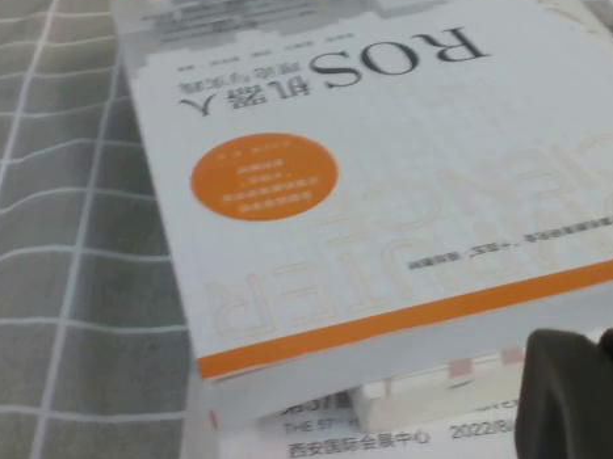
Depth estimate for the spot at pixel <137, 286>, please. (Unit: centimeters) approx. 30.9 centimeters
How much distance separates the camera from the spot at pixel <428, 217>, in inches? approx. 10.0 inches
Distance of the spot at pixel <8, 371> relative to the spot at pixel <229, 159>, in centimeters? approx. 10.6 centimeters
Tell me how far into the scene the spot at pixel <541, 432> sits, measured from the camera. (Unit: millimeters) approx. 109 millimeters
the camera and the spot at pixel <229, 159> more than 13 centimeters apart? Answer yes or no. yes
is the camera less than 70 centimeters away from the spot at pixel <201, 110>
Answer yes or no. yes
